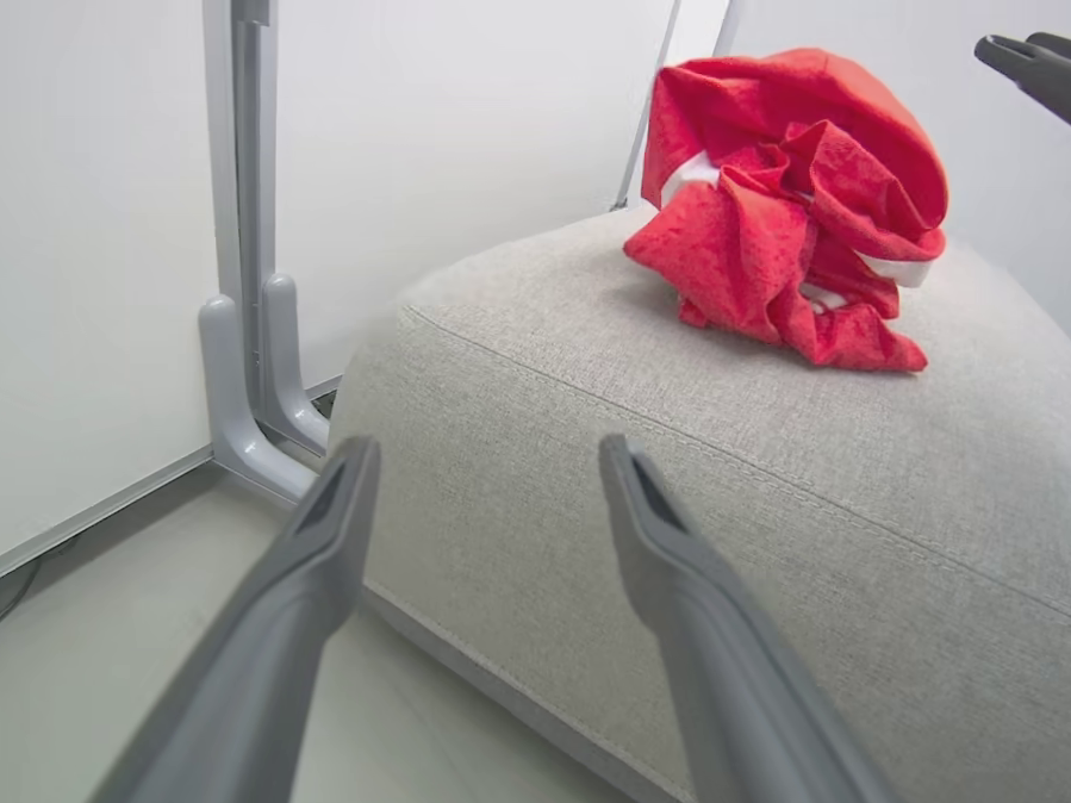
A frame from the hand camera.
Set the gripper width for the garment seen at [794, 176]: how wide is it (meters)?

0.180 m.

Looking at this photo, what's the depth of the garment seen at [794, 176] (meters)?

0.330 m.

